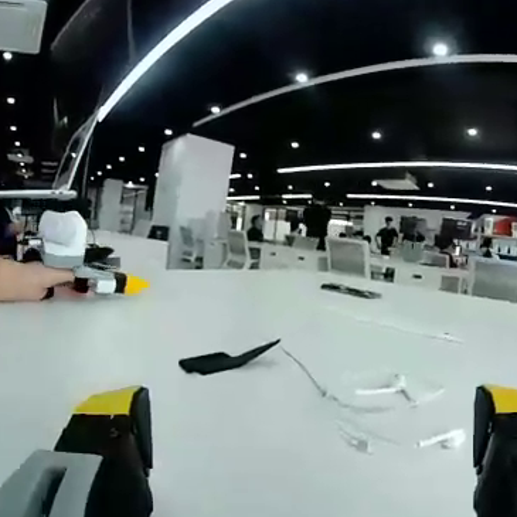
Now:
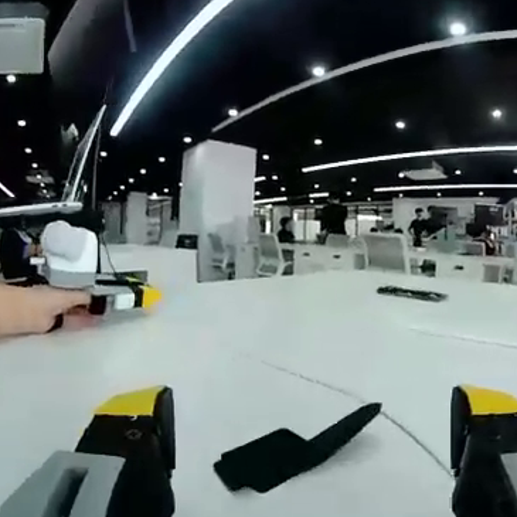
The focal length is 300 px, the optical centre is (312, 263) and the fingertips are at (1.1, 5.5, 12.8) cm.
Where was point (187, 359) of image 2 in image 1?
[163, 336]
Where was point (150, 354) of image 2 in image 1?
[129, 331]
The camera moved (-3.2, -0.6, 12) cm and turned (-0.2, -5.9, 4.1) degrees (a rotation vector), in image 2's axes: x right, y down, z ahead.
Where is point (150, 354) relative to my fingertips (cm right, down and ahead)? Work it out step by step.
Match in image 1: (129, 331)
Lens distortion: too large to triangulate
Depth ≈ 25.3 cm
Right of the camera ≈ -15.7 cm
Down from the camera ≈ 8.9 cm
From the fingertips = (right, down, depth) − fingertips = (-15.7, 8.9, 25.3) − (1.1, 5.5, 12.8) = (-16.8, 3.4, 12.5) cm
Between the fingers? no
